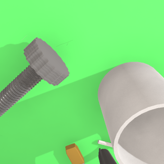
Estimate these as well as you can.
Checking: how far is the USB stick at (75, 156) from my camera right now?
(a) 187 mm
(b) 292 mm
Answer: (b) 292 mm
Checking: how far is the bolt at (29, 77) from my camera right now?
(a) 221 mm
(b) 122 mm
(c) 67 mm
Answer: (a) 221 mm
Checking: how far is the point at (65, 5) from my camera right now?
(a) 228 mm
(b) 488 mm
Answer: (a) 228 mm
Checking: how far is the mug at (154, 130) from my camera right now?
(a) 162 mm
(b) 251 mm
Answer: (b) 251 mm
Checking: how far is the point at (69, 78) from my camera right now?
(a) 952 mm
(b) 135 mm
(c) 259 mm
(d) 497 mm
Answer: (c) 259 mm
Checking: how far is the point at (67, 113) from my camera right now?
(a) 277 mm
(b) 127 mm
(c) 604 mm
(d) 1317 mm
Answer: (a) 277 mm
